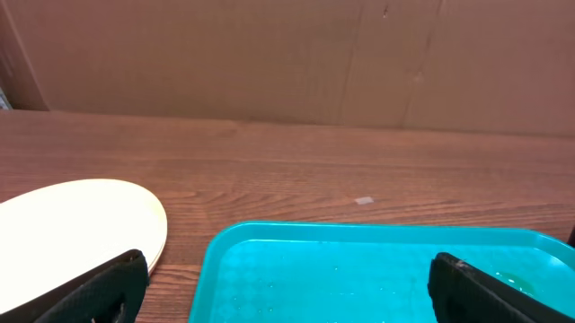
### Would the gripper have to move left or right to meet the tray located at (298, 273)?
Right

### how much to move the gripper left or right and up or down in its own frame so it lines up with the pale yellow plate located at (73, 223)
Left: 24.1 cm, then down: 13.2 cm

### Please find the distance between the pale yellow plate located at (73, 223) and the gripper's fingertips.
~33.4 cm

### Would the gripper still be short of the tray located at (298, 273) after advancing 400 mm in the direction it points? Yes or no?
No

